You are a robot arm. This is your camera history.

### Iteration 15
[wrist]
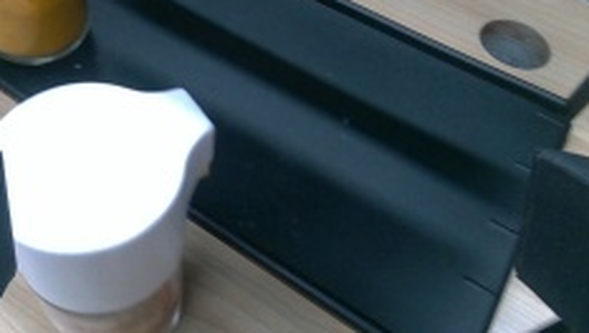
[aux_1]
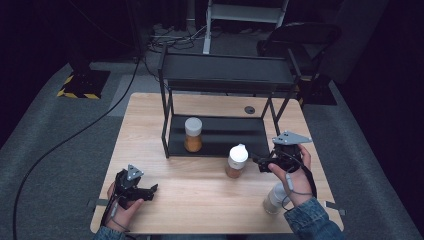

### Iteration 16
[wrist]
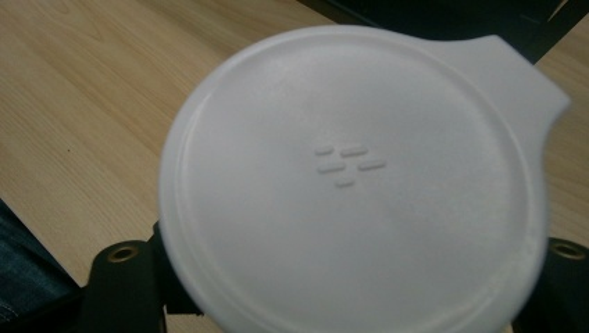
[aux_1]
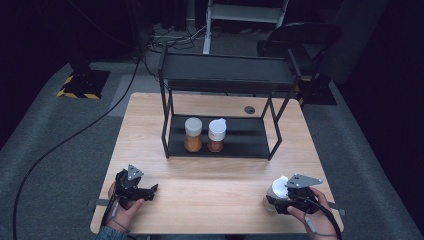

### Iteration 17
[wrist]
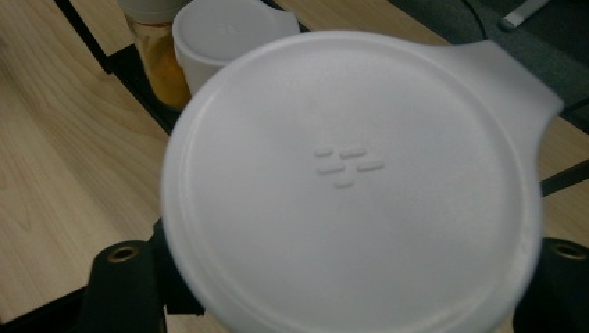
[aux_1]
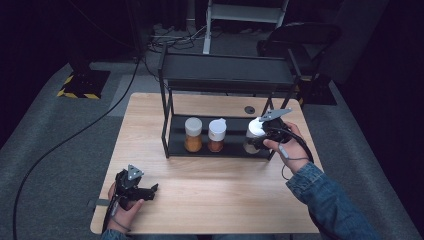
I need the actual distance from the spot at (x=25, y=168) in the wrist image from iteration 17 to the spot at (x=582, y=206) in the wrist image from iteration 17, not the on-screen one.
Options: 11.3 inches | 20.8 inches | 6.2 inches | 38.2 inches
20.8 inches
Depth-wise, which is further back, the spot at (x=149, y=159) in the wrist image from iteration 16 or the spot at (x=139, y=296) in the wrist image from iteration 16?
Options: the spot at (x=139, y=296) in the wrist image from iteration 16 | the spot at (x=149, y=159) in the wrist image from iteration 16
the spot at (x=149, y=159) in the wrist image from iteration 16
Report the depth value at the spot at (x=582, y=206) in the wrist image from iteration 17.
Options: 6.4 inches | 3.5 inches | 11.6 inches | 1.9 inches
11.6 inches
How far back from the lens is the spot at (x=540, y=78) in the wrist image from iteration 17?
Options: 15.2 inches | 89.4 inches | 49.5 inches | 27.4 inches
49.5 inches
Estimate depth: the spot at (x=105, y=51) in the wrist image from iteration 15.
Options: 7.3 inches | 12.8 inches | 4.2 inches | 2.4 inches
12.8 inches
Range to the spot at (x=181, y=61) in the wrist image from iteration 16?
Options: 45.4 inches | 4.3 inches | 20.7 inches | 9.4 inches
9.4 inches
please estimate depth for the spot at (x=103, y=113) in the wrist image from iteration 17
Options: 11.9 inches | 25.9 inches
11.9 inches
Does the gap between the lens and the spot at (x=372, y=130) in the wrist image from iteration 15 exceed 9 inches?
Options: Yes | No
Yes
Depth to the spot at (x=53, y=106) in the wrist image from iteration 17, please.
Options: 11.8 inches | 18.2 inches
11.8 inches
